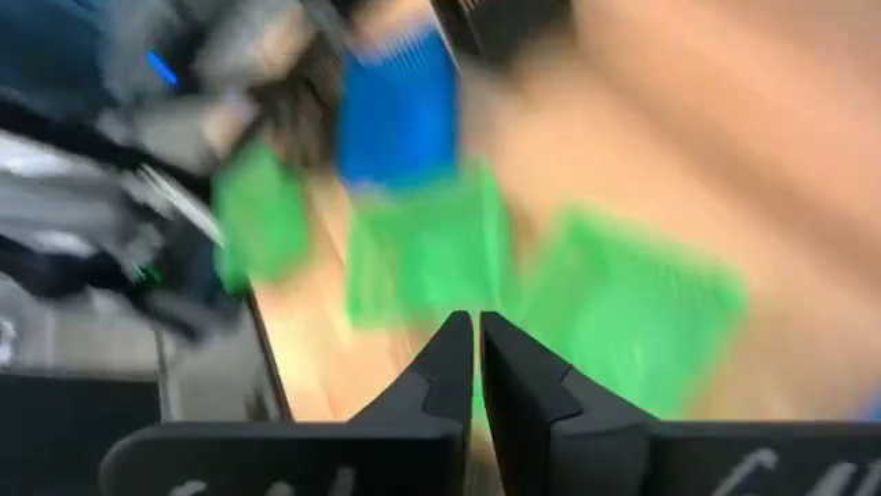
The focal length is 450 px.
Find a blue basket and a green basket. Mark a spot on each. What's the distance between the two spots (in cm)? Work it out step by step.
Blue basket: pixel (399, 109), depth: about 49.5 cm
Green basket: pixel (635, 309), depth: about 30.6 cm
Offset in the image plane: about 26.5 cm
Depth offset = 49.5 - 30.6 = 18.9 cm
Straight-line distance = sqrt(offset in the image plane^2 + depth offset^2) = sqrt(26.5^2 + 18.9^2) = 32.5 cm
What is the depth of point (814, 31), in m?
0.280
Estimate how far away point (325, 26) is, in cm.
58.8
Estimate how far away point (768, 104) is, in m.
0.286
